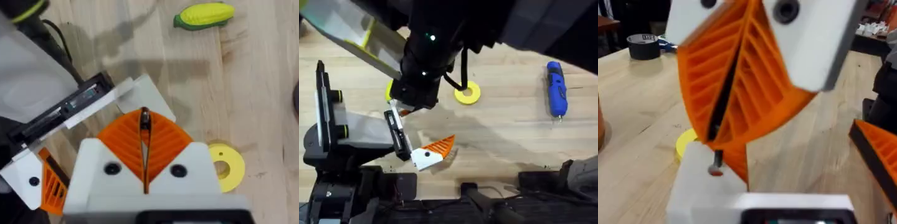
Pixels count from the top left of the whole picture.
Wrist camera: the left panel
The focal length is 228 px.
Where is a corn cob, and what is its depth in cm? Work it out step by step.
Location: (204, 15)
Endpoints: (173, 21), (234, 10)
Apparent size = √((234 − 173)² + (21 − 10)²) = 62 px
Physical size ≈ 9.0 cm
Distance = focal length × physical size / apparent size = 228 × 9.0 / 62 = 33.1 cm
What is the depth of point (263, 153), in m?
0.41
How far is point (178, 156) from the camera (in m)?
0.15
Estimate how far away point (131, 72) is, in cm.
38.3
